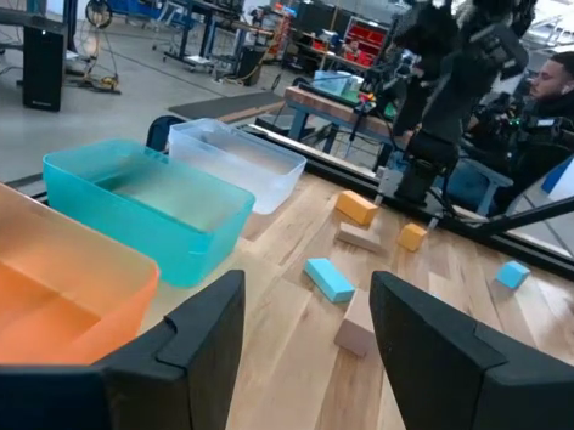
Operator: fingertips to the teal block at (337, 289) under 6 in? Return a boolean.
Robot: false
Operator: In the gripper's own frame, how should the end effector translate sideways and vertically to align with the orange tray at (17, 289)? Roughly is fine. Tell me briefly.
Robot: Go 8 in to the left and 4 in down.
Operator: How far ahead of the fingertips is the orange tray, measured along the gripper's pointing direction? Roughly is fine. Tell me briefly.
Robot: It's 7 in.
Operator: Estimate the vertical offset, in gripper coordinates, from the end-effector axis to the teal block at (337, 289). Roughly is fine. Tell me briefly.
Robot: It's 6 in down.
